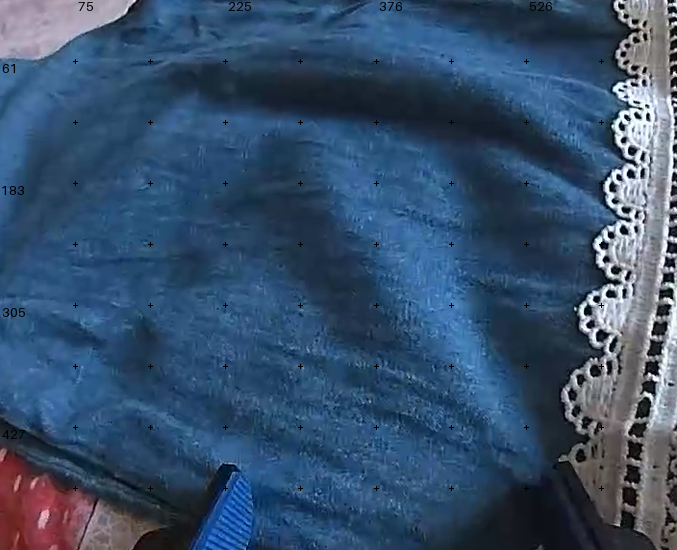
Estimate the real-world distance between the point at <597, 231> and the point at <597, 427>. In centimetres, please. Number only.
5.3
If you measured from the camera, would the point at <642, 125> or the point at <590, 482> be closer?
point at <590, 482>
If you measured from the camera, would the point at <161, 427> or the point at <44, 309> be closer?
point at <161, 427>
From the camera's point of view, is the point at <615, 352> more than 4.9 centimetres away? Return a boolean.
True
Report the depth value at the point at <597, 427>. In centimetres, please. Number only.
11.2
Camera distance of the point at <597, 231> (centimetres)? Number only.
14.0
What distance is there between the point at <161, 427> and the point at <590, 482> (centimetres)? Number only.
10.1
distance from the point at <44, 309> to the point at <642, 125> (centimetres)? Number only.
18.9
